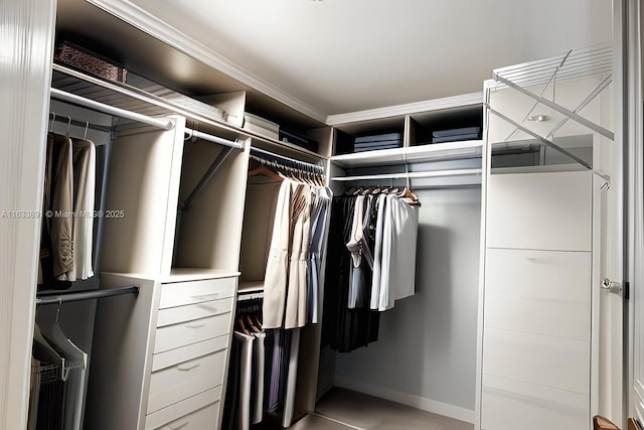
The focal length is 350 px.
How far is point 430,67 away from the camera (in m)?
1.96

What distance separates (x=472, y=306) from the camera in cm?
264

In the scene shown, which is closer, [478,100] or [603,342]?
[603,342]

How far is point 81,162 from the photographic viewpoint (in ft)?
4.97

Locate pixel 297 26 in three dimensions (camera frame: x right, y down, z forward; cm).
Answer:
(-11, -87, 164)

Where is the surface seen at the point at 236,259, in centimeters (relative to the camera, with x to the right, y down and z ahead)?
(-50, 26, 208)

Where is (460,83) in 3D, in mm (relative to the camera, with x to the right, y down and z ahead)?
(831, -791, 2123)

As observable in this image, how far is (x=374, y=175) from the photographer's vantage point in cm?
283

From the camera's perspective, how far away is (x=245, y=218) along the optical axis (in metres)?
2.59

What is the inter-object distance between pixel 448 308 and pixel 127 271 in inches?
87.8

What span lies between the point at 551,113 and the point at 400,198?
126cm

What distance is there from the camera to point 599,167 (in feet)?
3.00

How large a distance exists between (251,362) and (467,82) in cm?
209

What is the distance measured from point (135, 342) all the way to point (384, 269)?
1.45 meters

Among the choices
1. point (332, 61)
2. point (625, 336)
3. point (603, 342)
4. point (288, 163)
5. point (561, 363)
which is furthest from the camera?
point (288, 163)

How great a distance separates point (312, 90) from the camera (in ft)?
7.73

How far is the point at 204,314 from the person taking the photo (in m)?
1.85

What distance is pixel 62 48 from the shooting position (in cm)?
147

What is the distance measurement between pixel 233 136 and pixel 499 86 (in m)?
1.46

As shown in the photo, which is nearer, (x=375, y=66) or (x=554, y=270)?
(x=554, y=270)

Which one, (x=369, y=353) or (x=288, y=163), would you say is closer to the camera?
(x=288, y=163)

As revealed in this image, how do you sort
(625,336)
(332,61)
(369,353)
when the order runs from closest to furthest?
(625,336), (332,61), (369,353)

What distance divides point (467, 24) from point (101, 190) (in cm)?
187
